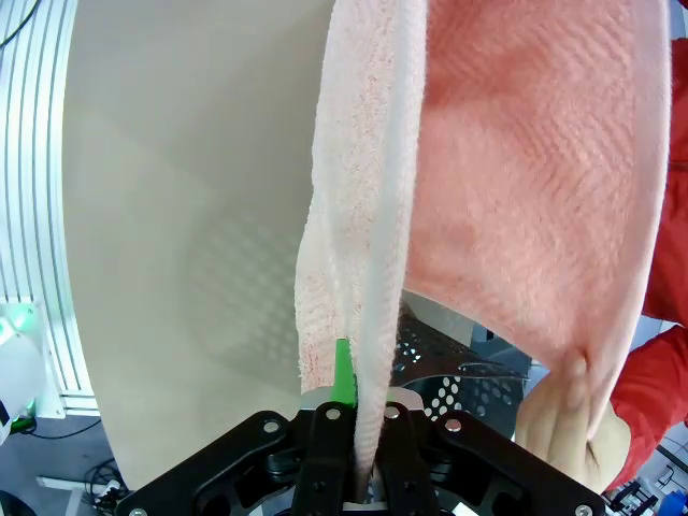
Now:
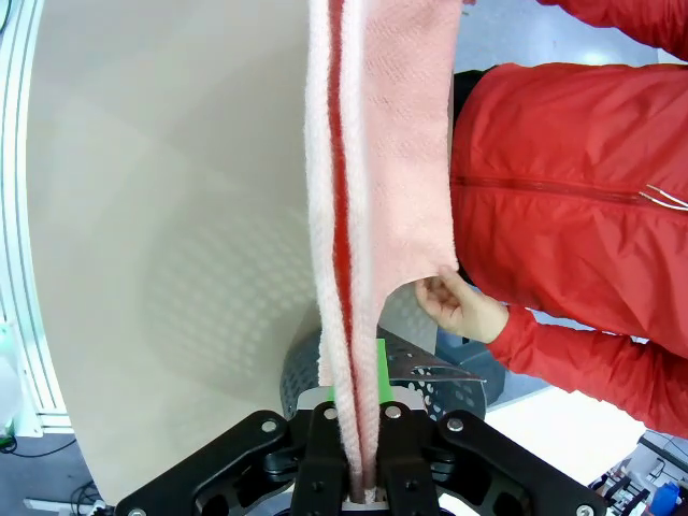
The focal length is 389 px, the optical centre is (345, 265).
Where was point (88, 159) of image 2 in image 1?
[128, 139]
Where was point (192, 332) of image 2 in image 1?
[230, 319]
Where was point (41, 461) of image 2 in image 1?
[59, 442]
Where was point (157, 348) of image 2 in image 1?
[192, 334]
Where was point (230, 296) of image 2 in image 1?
[270, 283]
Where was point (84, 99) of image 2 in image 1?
[125, 78]
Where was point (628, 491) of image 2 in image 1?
[636, 497]
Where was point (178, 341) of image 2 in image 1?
[215, 327]
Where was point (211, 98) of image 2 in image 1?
[258, 82]
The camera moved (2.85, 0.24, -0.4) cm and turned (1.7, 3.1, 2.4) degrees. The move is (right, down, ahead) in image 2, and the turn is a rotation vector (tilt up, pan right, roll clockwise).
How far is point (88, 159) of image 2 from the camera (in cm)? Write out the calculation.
Match in image 1: (128, 139)
Lens distortion: too large to triangulate
Estimated depth: about 39.1 cm
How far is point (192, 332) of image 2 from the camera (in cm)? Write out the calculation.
Match in image 1: (230, 319)
Lens distortion: too large to triangulate
Estimated depth: about 48.9 cm
